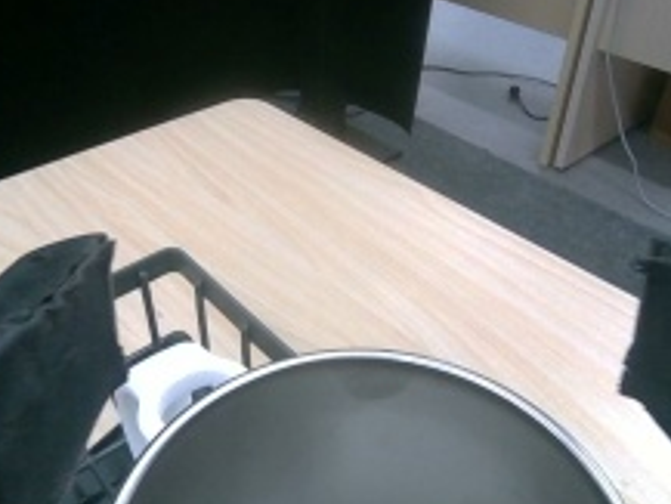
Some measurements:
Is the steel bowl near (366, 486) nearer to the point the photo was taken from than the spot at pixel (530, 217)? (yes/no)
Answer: Yes.
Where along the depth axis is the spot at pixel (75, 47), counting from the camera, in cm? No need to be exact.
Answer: Roughly 102 cm.
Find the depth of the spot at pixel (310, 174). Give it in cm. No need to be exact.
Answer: The camera is 48 cm from the spot at pixel (310, 174).
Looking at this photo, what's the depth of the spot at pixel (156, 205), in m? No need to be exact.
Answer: About 0.44 m from the camera.
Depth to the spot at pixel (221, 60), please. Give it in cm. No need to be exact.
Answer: I'd estimate 126 cm.
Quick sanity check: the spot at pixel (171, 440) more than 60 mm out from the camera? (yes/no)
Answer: Yes.
